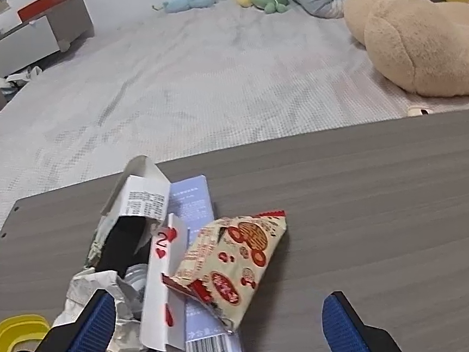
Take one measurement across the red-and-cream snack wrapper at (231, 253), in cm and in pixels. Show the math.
Actual size ≈ 4.1 cm
Opposite edges: (199, 231), (262, 275)
Apparent size = √((262 - 199)² + (275 - 231)²) = 77 px
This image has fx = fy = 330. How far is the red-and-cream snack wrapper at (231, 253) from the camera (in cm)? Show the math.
Distance from the camera = focal length · actual size / apparent size = 330 · 4.1 / 77 = 17.6 cm
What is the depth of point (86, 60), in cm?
116.0
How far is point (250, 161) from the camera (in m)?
0.305
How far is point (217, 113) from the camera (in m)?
0.590
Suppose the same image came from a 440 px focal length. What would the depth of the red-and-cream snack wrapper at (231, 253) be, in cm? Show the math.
Distance from the camera = focal length · actual size / apparent size = 440 · 4.1 / 77 = 23.4 cm
